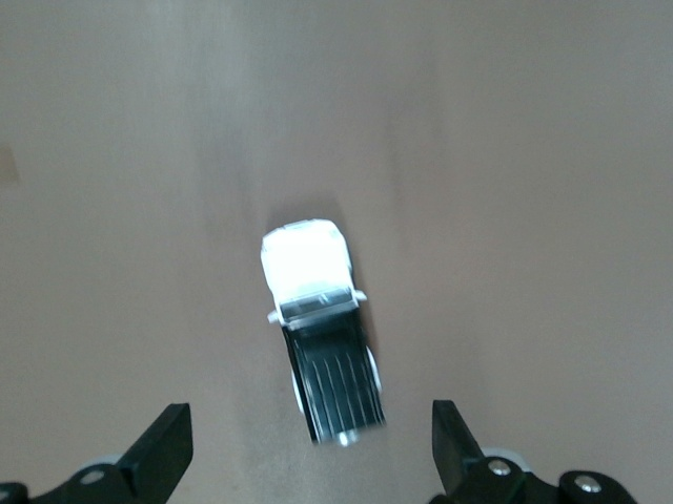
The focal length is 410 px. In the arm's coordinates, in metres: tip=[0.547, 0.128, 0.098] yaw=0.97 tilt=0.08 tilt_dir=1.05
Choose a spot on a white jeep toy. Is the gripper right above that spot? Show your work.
White jeep toy: pixel (319, 336)
Where the gripper would land: (312, 355)
Gap right in the image ~ 0.004 m
Gap up in the image ~ 0.011 m
Image right, in the arm's axes = (cos(yaw), sin(yaw)) = (cos(0.97), sin(0.97)) = (0.565, 0.825)
Image up, in the arm's axes = (-sin(yaw), cos(yaw)) = (-0.825, 0.565)
Move = gap right * image right + gap up * image up = 0.004 * (0.565, 0.825) + 0.011 * (-0.825, 0.565) = (-0.007, 0.010) m
Target = tip + move = (0.547, 0.128) + (-0.007, 0.010) = (0.540, 0.138) m
Length of the move = sqrt((-0.007)**2 + 0.010**2) = 0.012 m
Lined up (within 0.02 m)? 0.012 < 0.02, so yes
